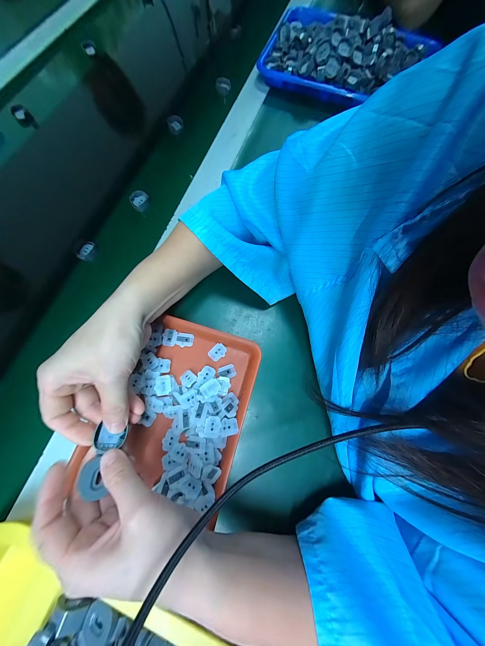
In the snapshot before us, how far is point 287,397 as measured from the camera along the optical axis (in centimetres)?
25.4

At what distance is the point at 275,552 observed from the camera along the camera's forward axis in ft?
0.553

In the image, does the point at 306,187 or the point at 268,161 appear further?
the point at 268,161

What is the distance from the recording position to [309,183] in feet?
0.594

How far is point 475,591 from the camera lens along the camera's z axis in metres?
0.137

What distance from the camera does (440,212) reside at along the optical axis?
0.119m

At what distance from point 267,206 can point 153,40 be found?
3.927 feet

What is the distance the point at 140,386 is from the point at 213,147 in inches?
15.55

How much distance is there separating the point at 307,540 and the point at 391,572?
0.220ft

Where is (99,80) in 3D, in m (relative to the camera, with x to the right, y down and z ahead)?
(-0.576, -0.979, 0.825)

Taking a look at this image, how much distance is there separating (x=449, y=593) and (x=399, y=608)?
4.1cm

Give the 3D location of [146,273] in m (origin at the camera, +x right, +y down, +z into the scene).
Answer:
(-0.088, -0.045, 0.188)

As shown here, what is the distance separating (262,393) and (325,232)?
0.626 ft

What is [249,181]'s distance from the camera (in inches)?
8.77

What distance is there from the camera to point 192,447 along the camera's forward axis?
218 mm

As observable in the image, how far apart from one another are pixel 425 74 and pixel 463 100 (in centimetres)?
4.5

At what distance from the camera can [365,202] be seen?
161 mm

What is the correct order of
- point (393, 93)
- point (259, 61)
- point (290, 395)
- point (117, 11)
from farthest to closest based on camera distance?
point (117, 11) → point (259, 61) → point (290, 395) → point (393, 93)

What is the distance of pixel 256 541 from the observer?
0.174 m

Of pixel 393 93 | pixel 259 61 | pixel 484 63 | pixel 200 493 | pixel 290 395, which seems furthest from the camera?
pixel 259 61

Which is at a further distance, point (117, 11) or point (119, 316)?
point (117, 11)

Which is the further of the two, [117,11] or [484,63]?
[117,11]

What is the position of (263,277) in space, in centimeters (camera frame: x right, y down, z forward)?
(2.7, -5.7, 25.5)
